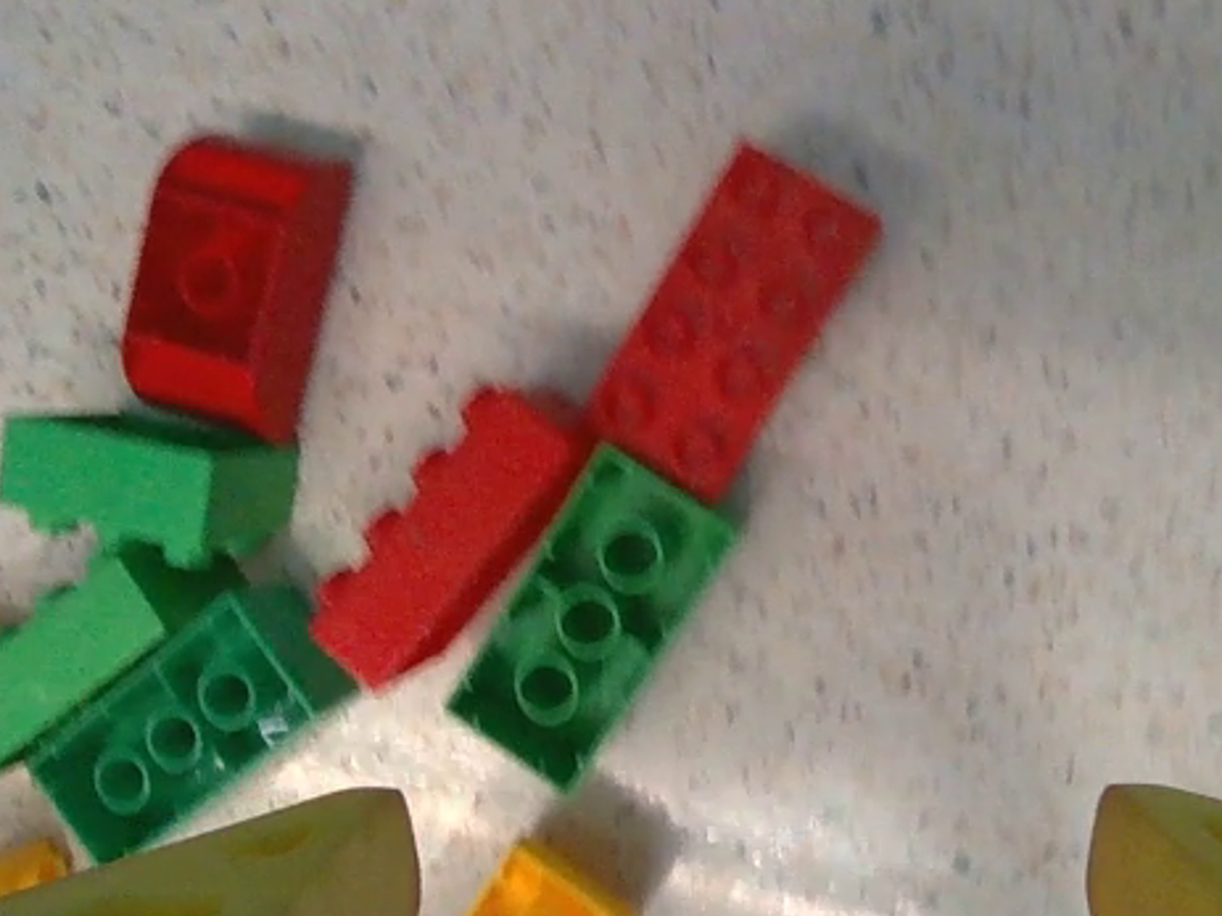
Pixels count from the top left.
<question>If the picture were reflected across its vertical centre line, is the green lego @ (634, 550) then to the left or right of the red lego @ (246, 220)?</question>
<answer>left</answer>
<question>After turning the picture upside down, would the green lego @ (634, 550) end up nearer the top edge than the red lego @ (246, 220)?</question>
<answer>yes</answer>
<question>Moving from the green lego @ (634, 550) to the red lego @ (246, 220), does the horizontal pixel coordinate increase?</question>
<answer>no</answer>
